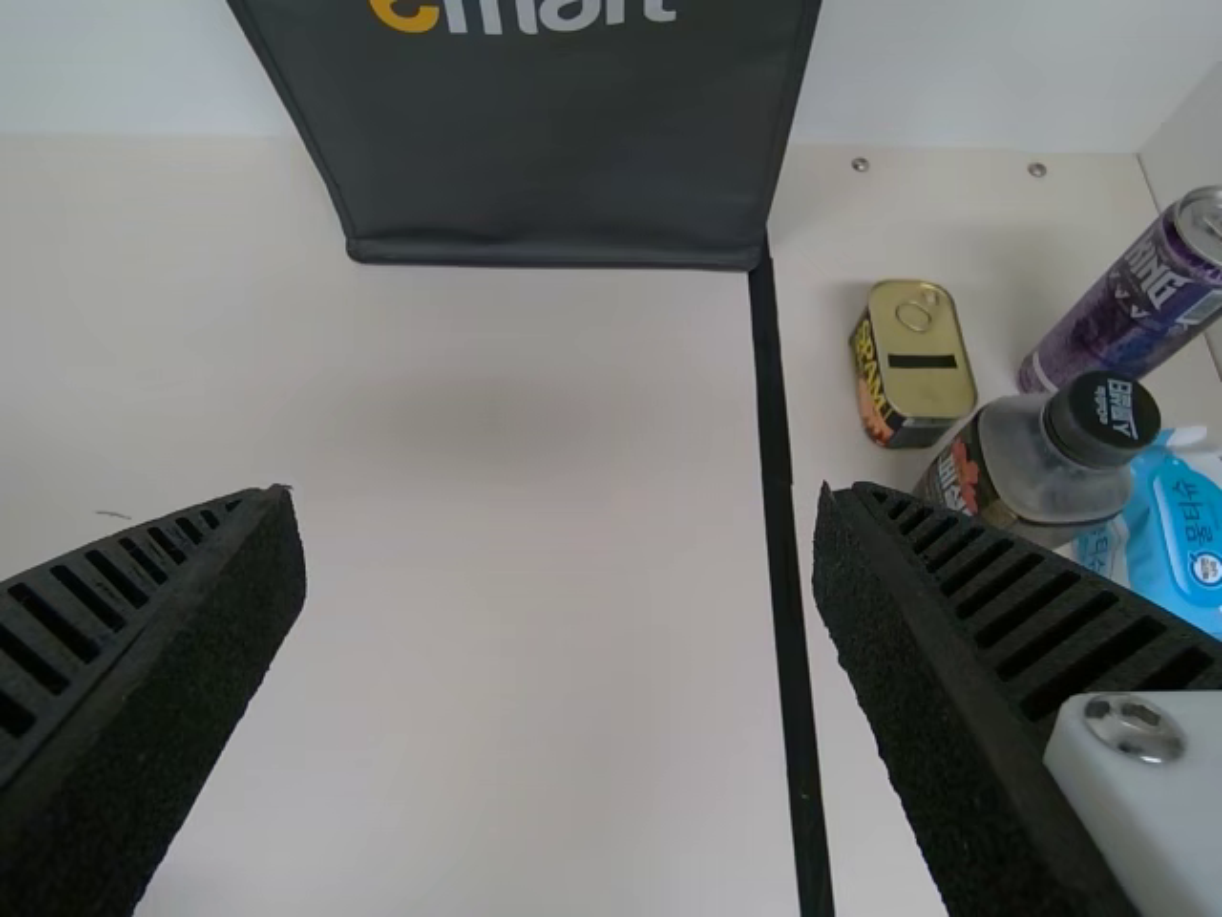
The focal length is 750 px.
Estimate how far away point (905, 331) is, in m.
0.47
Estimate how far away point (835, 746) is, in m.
0.41
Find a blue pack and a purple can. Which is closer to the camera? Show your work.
Blue pack: pixel (1182, 537), depth ~ 37.4 cm
Purple can: pixel (1127, 304), depth ~ 41.5 cm
Comparison: 37.4 < 41.5
Closer: blue pack
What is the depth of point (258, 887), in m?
0.38
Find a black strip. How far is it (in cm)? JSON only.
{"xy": [787, 554], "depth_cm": 45.5}
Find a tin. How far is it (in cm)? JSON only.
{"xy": [915, 365], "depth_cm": 46.5}
